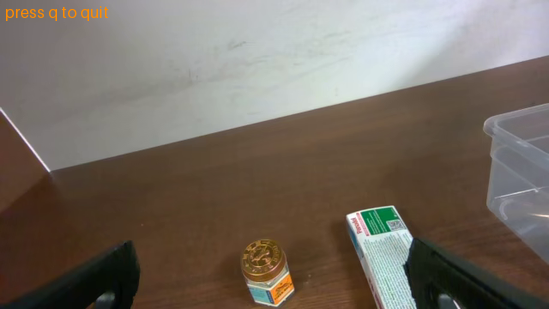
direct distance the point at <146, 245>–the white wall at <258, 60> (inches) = 15.8
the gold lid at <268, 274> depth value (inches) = 9.2
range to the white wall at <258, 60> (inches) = 22.6
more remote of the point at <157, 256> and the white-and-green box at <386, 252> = point at <157, 256>
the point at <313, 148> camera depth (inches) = 19.2
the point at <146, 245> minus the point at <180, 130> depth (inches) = -10.8
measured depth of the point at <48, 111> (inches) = 23.8
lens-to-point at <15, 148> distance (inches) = 24.0
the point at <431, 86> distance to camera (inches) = 23.7
